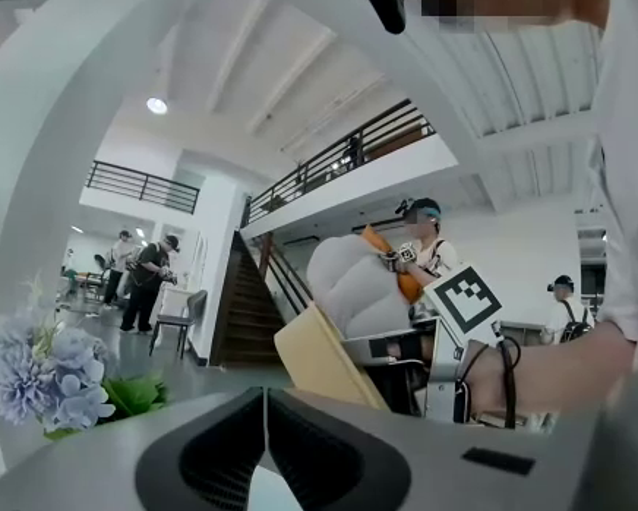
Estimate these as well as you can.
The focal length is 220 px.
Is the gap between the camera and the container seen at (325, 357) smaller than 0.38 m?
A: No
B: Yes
B: Yes

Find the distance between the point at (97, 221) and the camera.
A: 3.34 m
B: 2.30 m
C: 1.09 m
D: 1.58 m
A: 3.34 m

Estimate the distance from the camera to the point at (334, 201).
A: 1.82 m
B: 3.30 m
B: 3.30 m

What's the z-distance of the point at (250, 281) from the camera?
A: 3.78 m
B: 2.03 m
A: 3.78 m

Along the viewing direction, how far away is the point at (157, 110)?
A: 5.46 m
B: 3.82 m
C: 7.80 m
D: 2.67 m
B: 3.82 m

